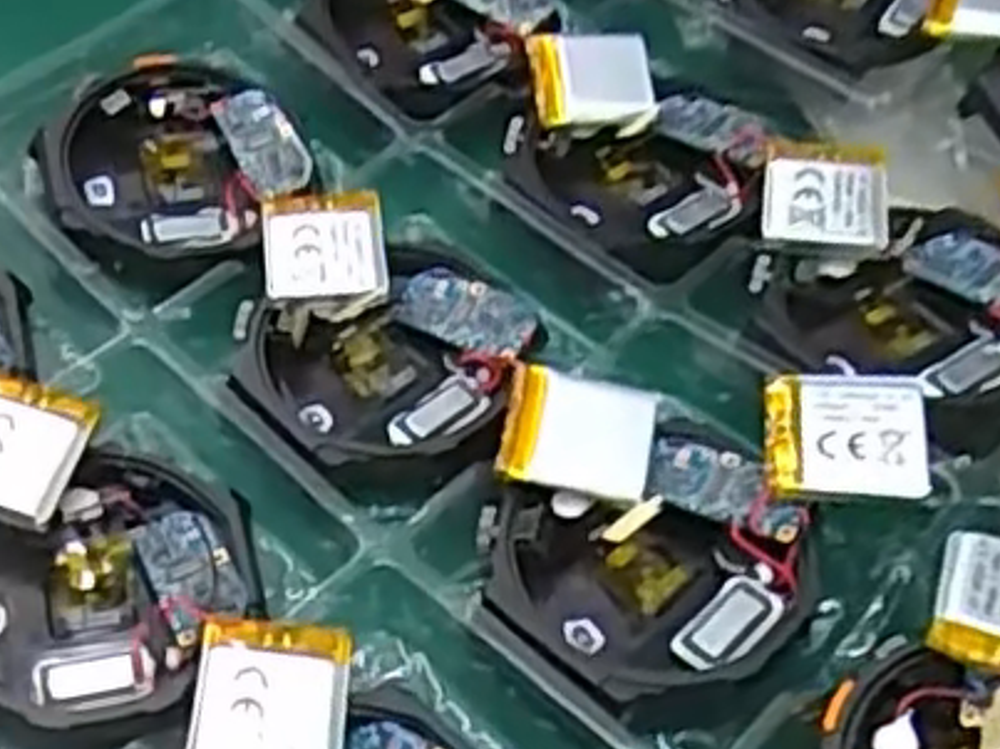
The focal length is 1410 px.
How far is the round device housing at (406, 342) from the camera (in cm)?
24.4
